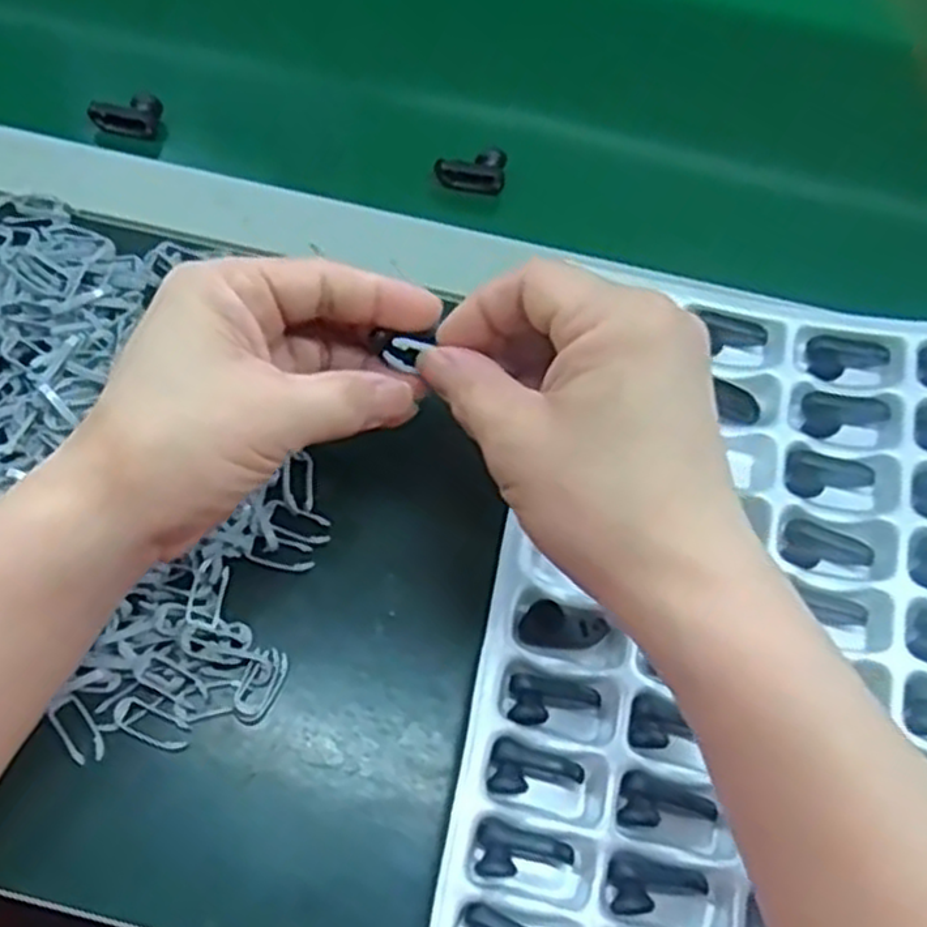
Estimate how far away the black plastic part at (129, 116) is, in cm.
47.2
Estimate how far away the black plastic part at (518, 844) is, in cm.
34.1
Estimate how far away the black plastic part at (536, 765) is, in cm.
34.9
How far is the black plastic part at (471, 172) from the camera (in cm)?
46.5
